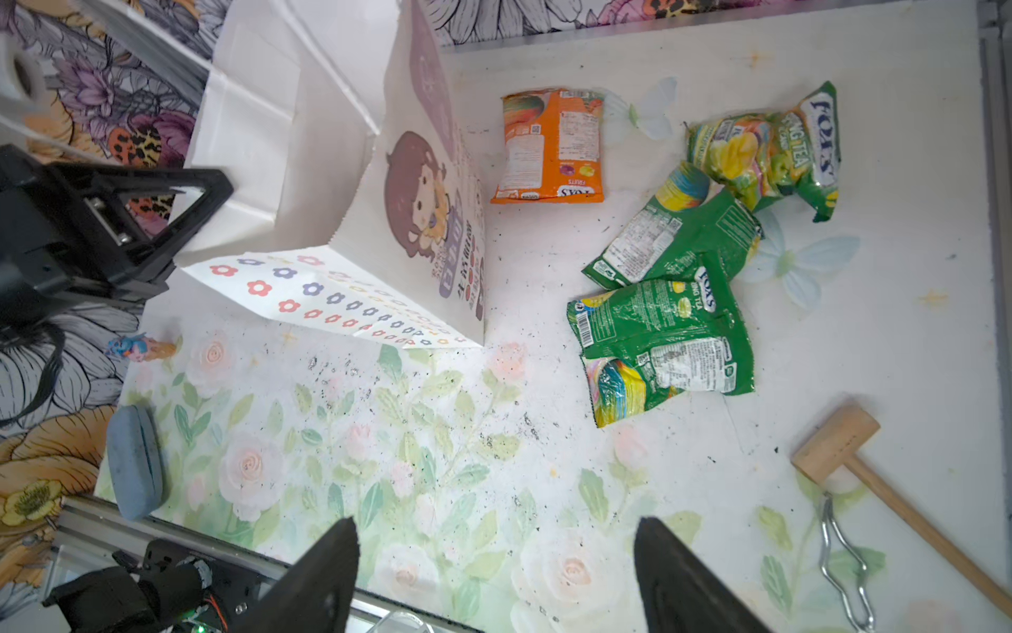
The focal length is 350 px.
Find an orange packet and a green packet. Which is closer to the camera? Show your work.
Orange packet: at (553, 117), depth ≈ 43.3 cm
Green packet: at (662, 335), depth ≈ 36.0 cm
Compare the depths: 36.0 < 43.3
Answer: green packet
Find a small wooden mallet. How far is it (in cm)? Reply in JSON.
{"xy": [827, 451], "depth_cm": 31.9}
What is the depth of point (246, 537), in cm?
48.1
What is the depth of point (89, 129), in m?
0.572
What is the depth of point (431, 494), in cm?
42.7
